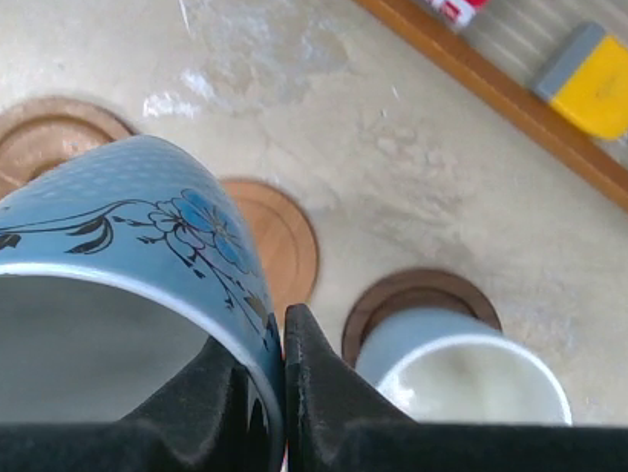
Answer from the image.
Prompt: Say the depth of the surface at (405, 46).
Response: roughly 334mm

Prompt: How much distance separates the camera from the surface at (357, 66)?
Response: roughly 334mm

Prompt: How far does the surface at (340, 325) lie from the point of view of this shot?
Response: roughly 346mm

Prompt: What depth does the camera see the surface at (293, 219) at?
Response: roughly 334mm

